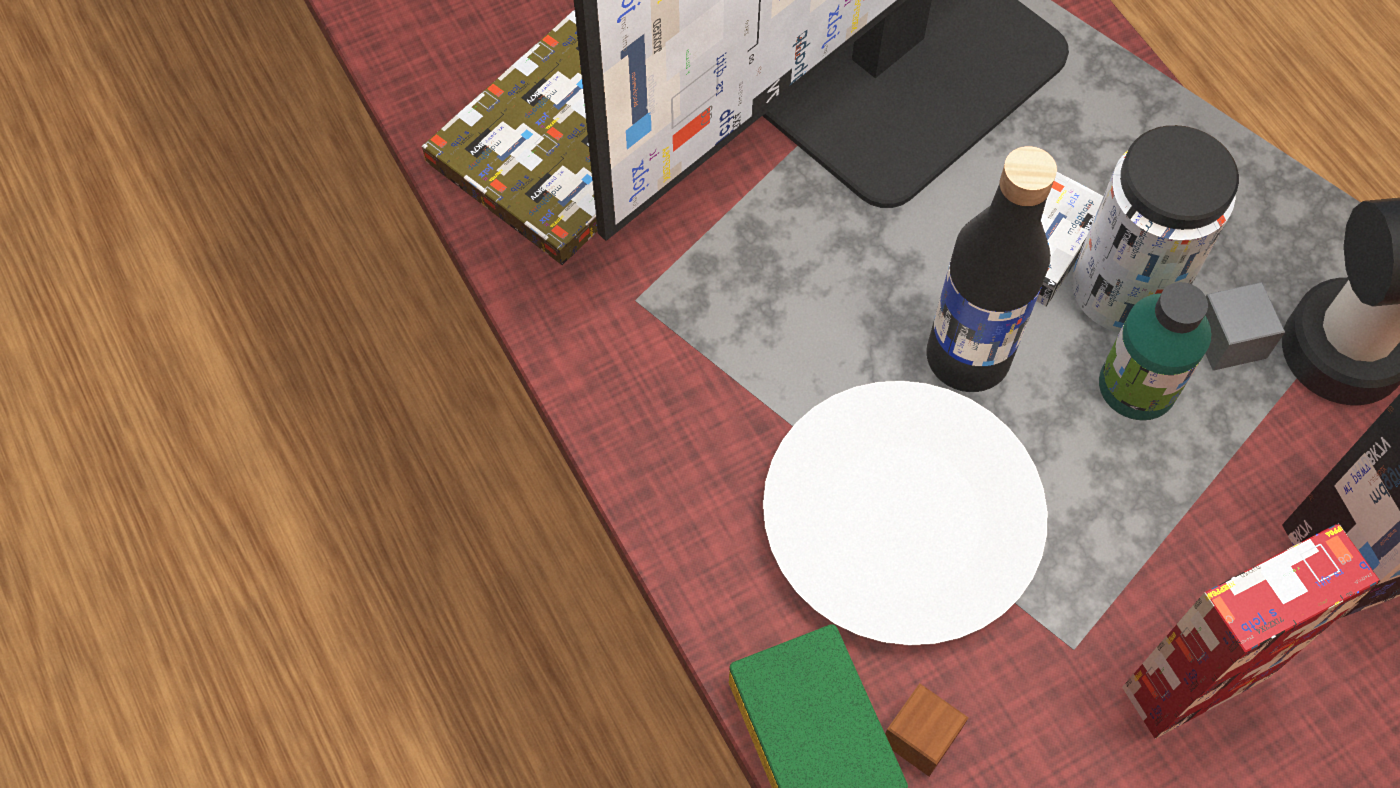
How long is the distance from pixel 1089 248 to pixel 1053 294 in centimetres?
5.6

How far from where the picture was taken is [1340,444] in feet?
3.597

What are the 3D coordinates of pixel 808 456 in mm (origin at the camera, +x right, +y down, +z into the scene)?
(73, 42, 1076)

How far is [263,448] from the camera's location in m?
1.837

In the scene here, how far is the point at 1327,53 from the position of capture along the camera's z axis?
2.090 meters

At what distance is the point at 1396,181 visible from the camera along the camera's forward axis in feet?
6.569

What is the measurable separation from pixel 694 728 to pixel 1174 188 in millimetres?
896

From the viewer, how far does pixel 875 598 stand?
1.038m

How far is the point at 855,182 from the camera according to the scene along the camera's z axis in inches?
46.34

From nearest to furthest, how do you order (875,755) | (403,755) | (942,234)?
(875,755) → (942,234) → (403,755)

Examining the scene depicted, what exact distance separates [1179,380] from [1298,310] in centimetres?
12.2

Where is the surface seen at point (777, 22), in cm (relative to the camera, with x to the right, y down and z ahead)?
(4.9, -23.5, 101.2)

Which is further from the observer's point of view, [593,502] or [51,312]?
[51,312]

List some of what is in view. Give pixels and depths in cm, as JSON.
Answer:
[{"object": "box", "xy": [1248, 629], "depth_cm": 84.5}, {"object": "plate", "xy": [905, 512], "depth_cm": 106.8}]

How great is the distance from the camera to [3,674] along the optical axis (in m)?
1.719

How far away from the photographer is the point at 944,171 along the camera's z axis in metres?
1.193

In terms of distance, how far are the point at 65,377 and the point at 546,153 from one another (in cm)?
95.9

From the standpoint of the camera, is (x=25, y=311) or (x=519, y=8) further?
(x=25, y=311)
